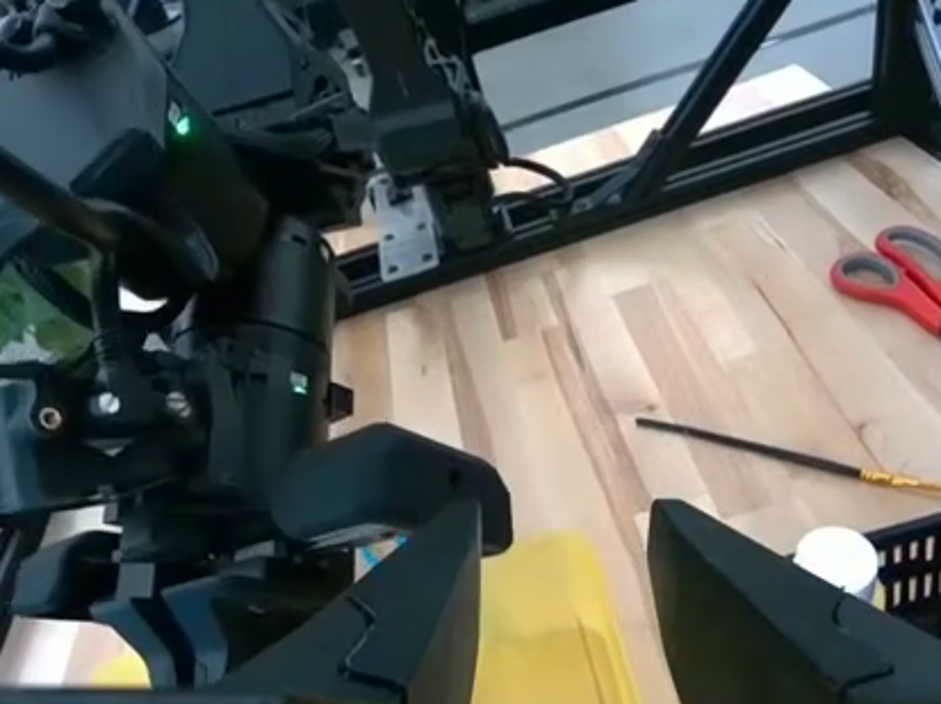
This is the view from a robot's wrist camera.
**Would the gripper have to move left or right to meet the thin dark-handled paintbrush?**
Right.

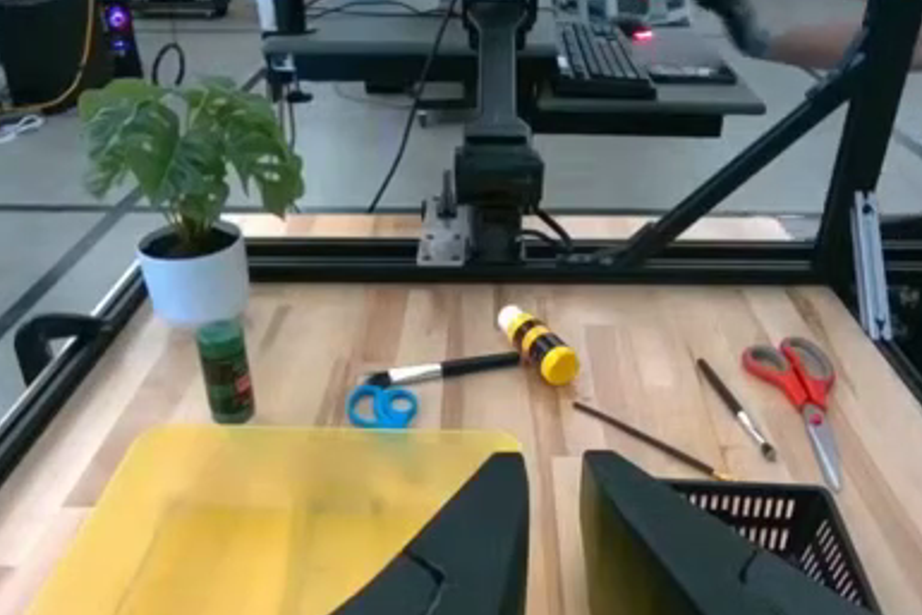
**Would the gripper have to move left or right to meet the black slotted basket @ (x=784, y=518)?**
Right.

